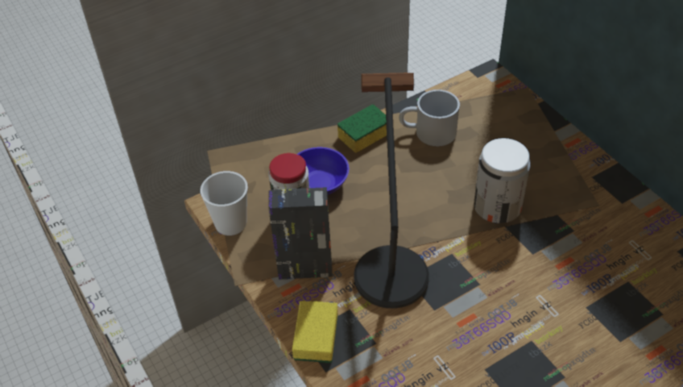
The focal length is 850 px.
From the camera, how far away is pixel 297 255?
145.6cm

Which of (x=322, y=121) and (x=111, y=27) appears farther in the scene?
(x=322, y=121)

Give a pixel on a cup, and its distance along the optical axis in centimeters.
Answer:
(225,193), 158.3 centimeters

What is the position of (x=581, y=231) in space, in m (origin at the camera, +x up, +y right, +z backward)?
(-0.070, 0.440, -1.559)

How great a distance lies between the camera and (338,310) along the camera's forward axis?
1.461m

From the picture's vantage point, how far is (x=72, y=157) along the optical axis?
2.999m

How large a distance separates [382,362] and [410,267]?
0.186 m

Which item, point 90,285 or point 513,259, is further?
point 513,259

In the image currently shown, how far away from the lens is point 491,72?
1.863 meters

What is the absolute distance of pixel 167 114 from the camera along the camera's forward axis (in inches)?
75.95

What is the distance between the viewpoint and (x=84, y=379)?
94.82 inches

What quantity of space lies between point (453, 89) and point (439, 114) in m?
0.100

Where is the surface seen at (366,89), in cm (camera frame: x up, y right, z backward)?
(17.7, 4.3, -145.8)

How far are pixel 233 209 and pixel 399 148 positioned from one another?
38.5 centimetres

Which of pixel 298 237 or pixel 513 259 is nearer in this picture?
pixel 298 237

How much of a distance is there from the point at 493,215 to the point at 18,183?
1.948 metres

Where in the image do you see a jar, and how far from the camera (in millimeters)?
(501, 181), 1486 millimeters

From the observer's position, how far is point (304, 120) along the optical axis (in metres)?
2.195

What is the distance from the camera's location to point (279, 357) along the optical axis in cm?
243.5
